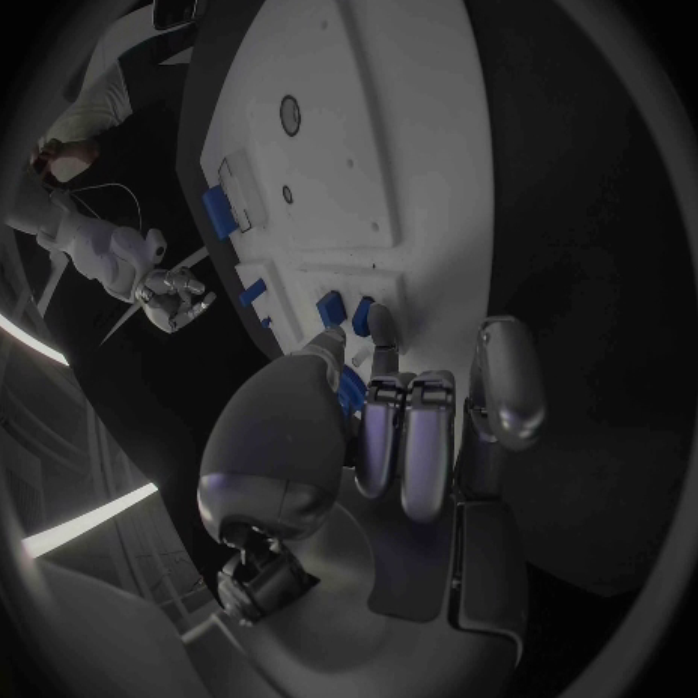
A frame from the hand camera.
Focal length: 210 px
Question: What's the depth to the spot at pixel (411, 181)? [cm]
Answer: 8.7

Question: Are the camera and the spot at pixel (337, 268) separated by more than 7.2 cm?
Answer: Yes

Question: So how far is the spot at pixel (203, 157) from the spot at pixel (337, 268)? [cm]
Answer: 30.9

